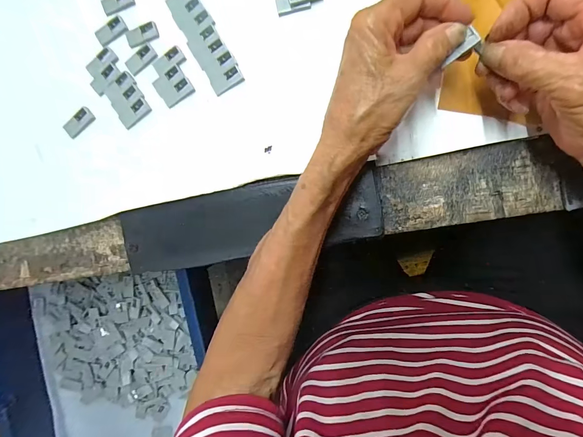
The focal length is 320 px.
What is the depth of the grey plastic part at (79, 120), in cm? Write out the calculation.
Opposite edges: (67, 133), (90, 111)
Real size ≈ 2.8 cm
Size in the image = √((90 - 67)² + (133 - 111)²) = 32 px
Depth = focal length × real size / size in the image = 320 × 2.8 / 32 = 28.0 cm
